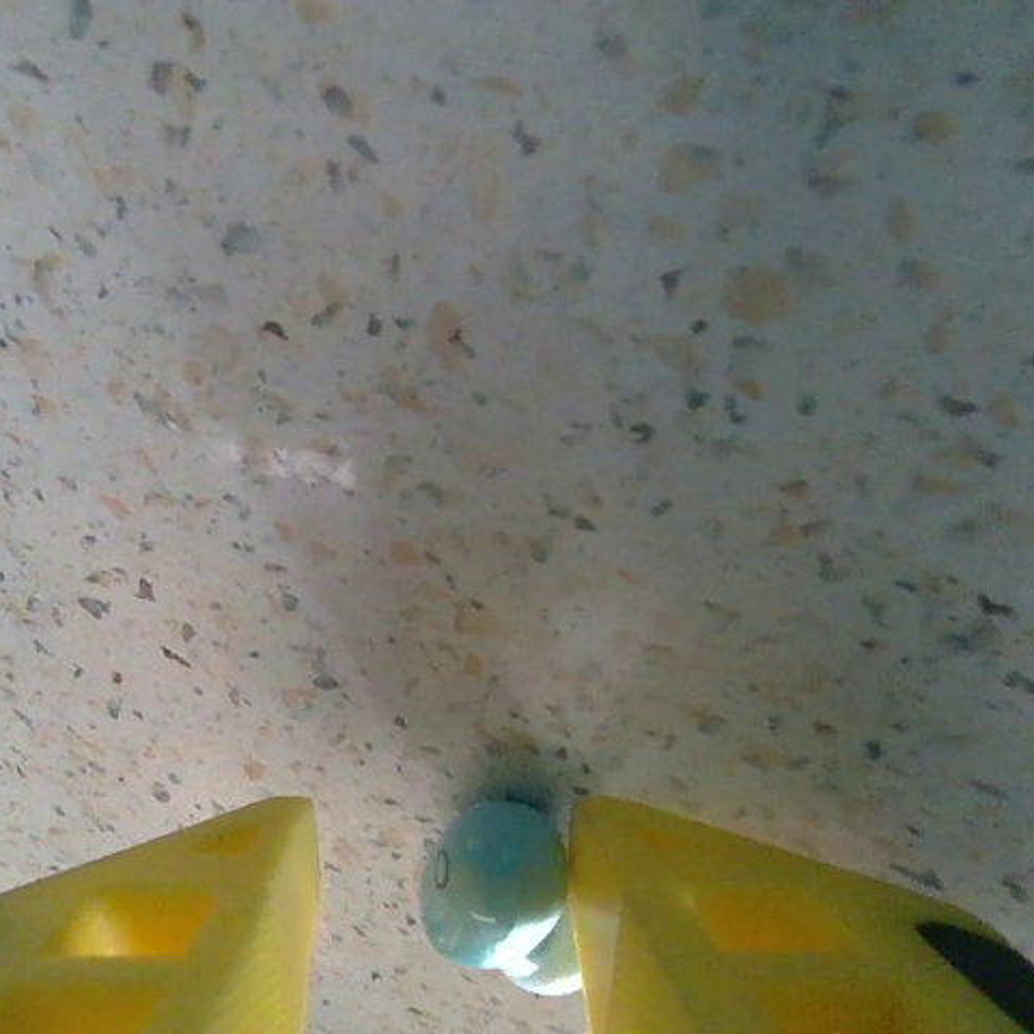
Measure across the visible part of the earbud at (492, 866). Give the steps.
Actual span ≈ 2.0 cm
Edge pixels: (485, 799), (504, 975)
Span in pixels = √((504 − 485)² + (975 − 799)²) = 177 px
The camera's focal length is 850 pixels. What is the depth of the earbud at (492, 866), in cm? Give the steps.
Distance from the camera = focal length × actual span / span in pixels = 850 × 2.0 / 177 = 9.6 cm
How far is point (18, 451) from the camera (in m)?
0.095
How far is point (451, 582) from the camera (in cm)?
8.4
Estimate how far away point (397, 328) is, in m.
0.071
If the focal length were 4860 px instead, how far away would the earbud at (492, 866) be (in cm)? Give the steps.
Distance from the camera = focal length × actual span / span in pixels = 4860 × 2.0 / 177 = 54.9 cm
